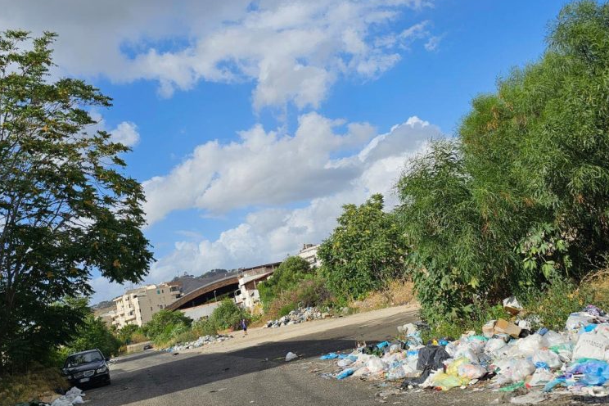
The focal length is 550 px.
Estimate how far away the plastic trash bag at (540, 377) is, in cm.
732.8
